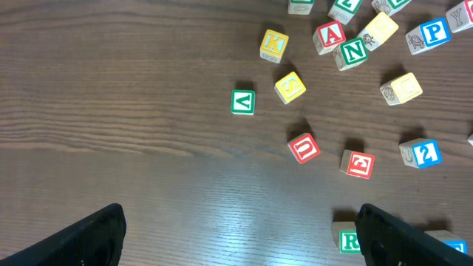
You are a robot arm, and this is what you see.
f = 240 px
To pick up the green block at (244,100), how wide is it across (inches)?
My estimate is 1.2 inches.

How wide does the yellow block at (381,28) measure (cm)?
It measures about 3.0 centimeters.

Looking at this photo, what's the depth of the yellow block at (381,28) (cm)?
Maybe 30.0 centimeters.

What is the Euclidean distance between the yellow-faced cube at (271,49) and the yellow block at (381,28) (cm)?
Somewhere around 14.0 centimeters.

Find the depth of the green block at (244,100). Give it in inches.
Looks like 12.5 inches.

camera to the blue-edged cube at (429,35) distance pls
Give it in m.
The blue-edged cube at (429,35) sits about 0.295 meters away.

